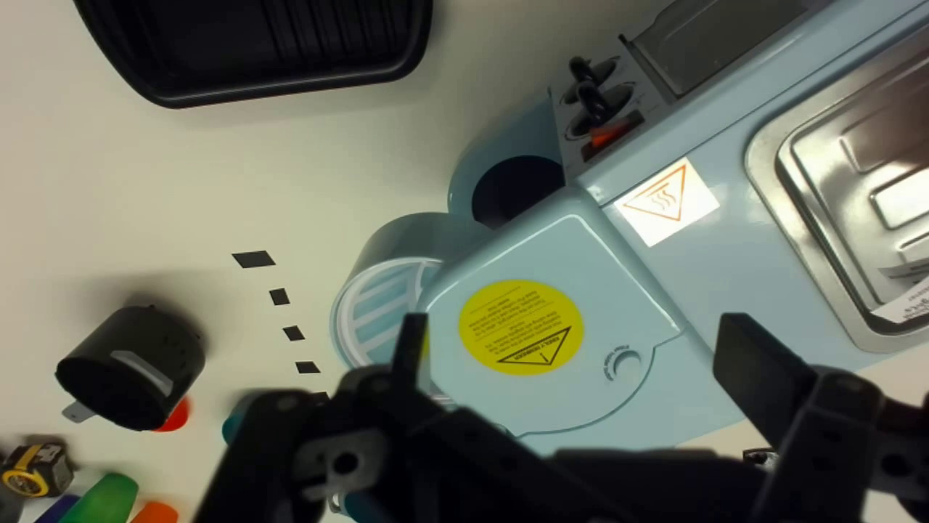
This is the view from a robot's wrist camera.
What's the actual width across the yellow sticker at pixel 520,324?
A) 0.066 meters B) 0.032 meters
A) 0.066 meters
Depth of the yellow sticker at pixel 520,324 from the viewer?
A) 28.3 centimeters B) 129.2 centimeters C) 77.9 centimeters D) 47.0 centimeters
A) 28.3 centimeters
